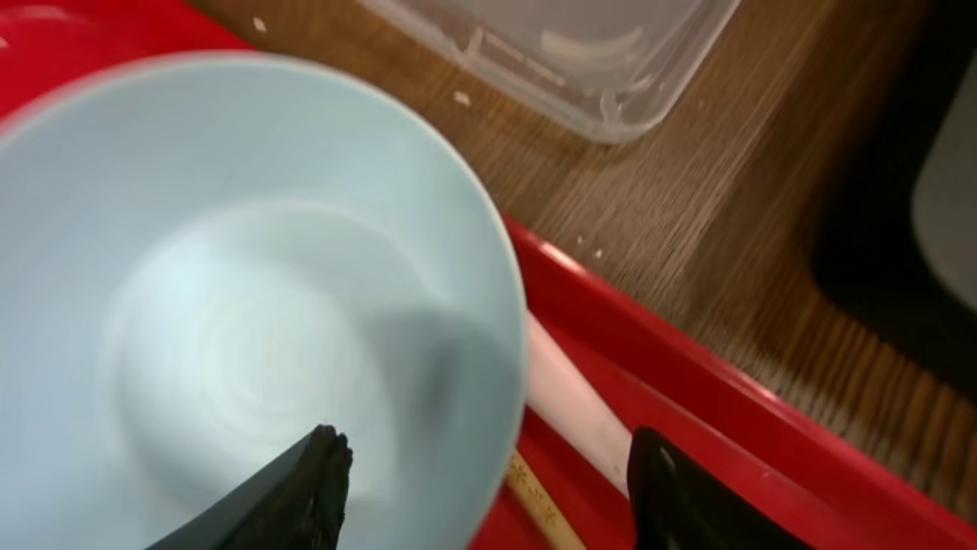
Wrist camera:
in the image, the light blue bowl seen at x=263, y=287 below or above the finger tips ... above
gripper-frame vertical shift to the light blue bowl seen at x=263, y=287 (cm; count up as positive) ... 0.8
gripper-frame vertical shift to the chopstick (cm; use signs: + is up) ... -3.6
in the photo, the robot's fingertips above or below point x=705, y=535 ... above
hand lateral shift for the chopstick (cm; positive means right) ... 1.0
